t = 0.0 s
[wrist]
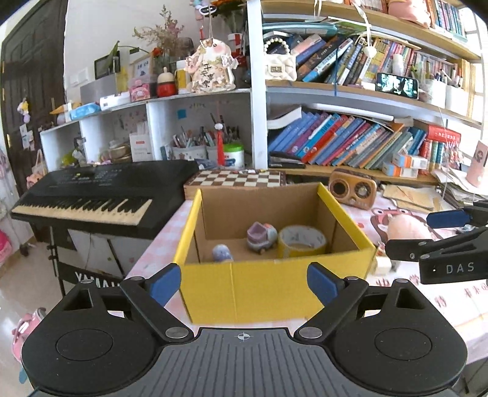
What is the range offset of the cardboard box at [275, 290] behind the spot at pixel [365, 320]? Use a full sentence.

Taking the spot at pixel [365, 320] as the reference, the cardboard box at [275, 290] is farther away by 0.196 metres.

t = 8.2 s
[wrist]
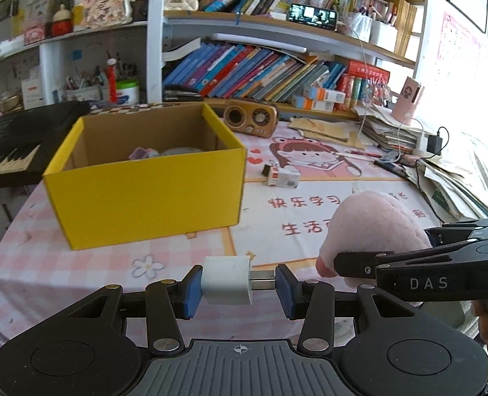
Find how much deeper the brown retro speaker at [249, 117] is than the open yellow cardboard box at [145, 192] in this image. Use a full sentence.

With the open yellow cardboard box at [145, 192] set to zero depth, the brown retro speaker at [249, 117] sits at 0.348 metres.

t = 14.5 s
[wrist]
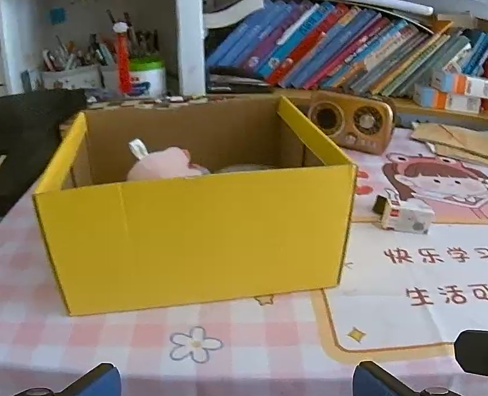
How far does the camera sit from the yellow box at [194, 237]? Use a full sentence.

From the lens, the yellow box at [194, 237] is about 0.315 metres away.

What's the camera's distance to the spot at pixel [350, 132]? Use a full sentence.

From where the picture was taken, the spot at pixel [350, 132] is about 0.657 metres away.

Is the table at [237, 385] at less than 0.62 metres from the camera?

Yep.

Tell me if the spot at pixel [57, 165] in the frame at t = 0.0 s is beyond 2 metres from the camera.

Nope.

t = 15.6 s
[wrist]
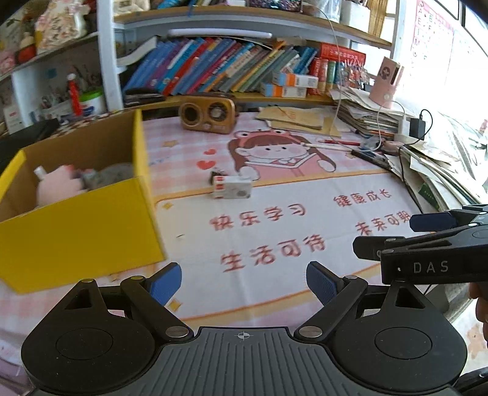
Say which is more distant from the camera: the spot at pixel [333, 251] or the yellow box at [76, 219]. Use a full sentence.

Measured from the camera, the farther of the spot at pixel [333, 251] and the yellow box at [76, 219] is the spot at pixel [333, 251].

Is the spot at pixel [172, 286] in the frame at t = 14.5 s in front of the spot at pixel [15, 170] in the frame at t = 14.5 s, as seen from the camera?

Yep.

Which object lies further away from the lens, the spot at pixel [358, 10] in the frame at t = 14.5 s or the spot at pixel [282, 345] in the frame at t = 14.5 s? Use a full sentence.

Given the spot at pixel [358, 10] in the frame at t = 14.5 s and the spot at pixel [282, 345] in the frame at t = 14.5 s, the farther one from the lens is the spot at pixel [358, 10] in the frame at t = 14.5 s.

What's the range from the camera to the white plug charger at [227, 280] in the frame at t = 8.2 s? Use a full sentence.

Relative to the camera, the white plug charger at [227, 280] in the frame at t = 8.2 s sits at a depth of 0.129 metres.

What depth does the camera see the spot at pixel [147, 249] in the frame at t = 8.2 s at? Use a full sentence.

Seen from the camera, the spot at pixel [147, 249] in the frame at t = 8.2 s lies at a depth of 0.304 metres.

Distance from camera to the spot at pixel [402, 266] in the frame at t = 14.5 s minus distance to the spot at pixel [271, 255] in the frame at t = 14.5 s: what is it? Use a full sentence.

Taking the spot at pixel [271, 255] in the frame at t = 14.5 s as the reference, the spot at pixel [402, 266] in the frame at t = 14.5 s is farther away by 0.063 metres.

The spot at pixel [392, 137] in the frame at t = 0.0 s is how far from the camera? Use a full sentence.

The distance between the camera and the spot at pixel [392, 137] in the frame at t = 0.0 s comes out to 0.673 metres.

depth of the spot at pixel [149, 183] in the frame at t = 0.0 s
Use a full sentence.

By my estimate, the spot at pixel [149, 183] in the frame at t = 0.0 s is 0.672 metres from the camera.

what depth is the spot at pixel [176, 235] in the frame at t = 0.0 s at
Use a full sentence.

The camera sees the spot at pixel [176, 235] in the frame at t = 0.0 s at a depth of 0.494 metres.

